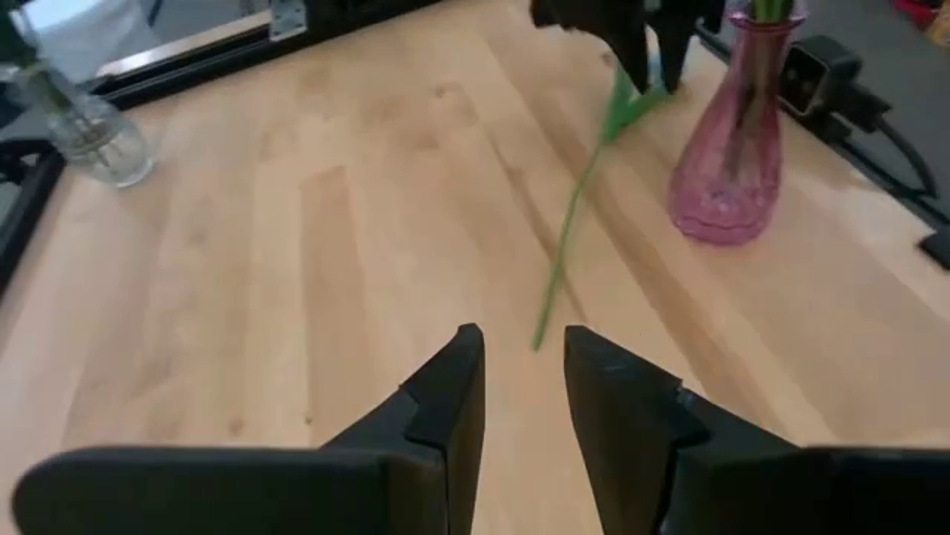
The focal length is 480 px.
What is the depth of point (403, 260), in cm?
37.7
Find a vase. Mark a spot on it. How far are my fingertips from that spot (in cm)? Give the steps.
Where the fingertips would meet: at (523, 356), depth ≈ 11.0 cm
Vase: at (97, 138), depth ≈ 48.9 cm
Ahead = object depth - fingertip depth = 48.9 - 11.0 = 37.9 cm
Right of the fingertips ≈ -40.3 cm
Down from the fingertips ≈ -15.7 cm
Distance = sqrt(ahead^2 + right^2 + down^2) = sqrt(37.9^2 + (-40.3)^2 + (-15.7)^2) = 57.5 cm
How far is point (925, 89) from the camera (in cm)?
37.3
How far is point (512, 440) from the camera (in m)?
0.28
